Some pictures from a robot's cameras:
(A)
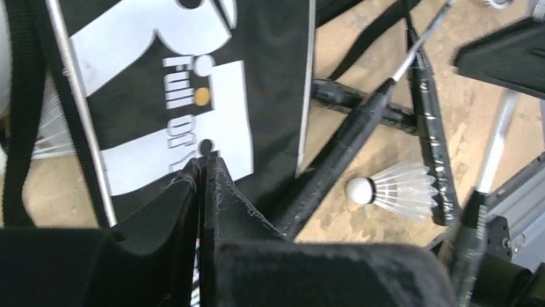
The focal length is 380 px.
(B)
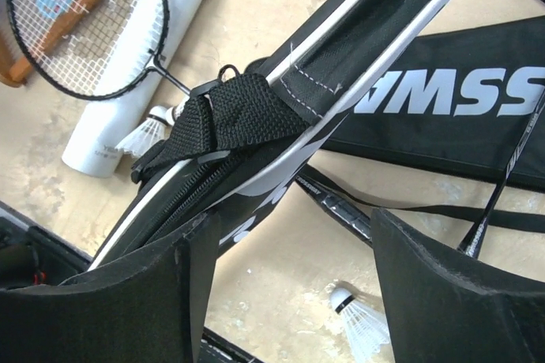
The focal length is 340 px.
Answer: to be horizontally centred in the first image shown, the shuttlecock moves left.
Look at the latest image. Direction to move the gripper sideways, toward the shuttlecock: right.
